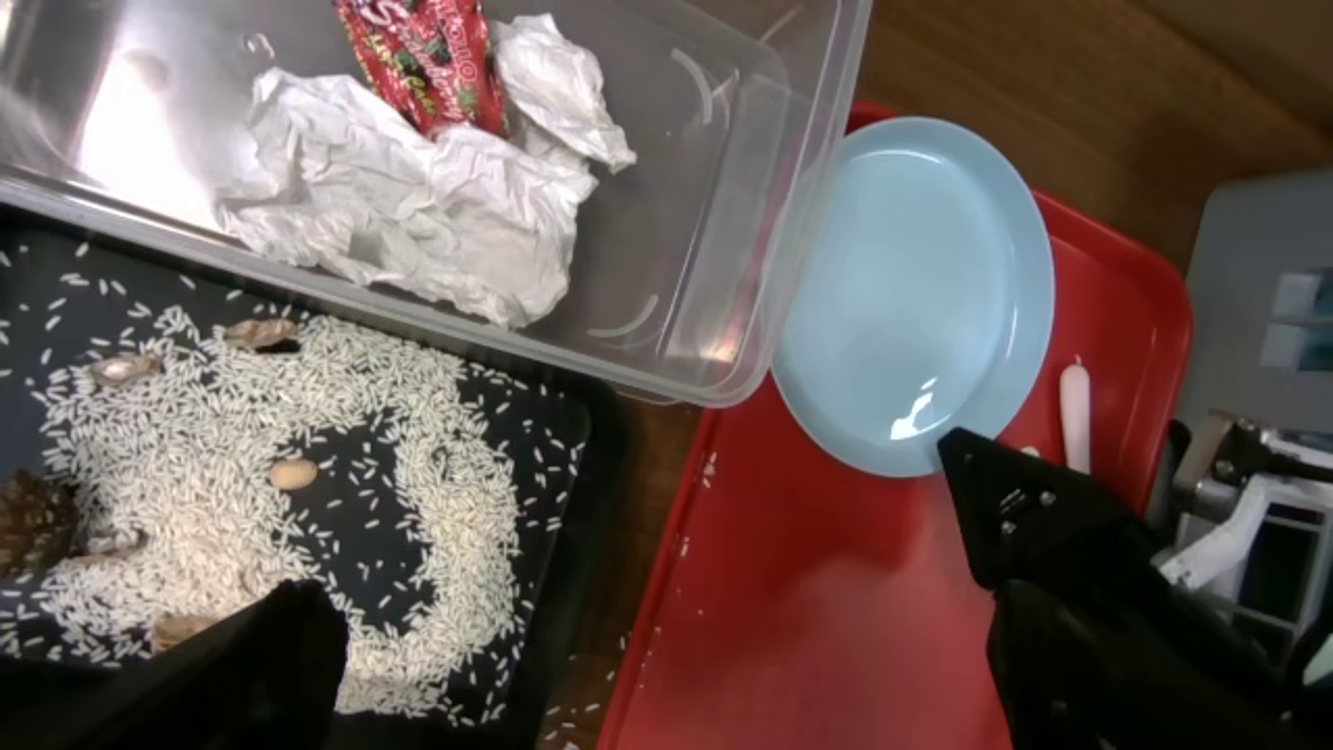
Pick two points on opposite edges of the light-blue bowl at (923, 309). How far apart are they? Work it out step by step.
True size ≈ 18.9 cm
Opposite edges: (875, 474), (975, 136)
Apparent size = √((975 − 875)² + (474 − 136)²) = 352 px
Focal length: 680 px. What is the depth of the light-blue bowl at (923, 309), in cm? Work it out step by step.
Distance = focal length × true size / apparent size = 680 × 18.9 / 352 = 36.5 cm
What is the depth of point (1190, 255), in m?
0.44
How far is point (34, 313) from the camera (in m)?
0.26
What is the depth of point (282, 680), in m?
0.08
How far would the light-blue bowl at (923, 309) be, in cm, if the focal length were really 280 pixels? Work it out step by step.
Distance = focal length × true size / apparent size = 280 × 18.9 / 352 = 15.0 cm
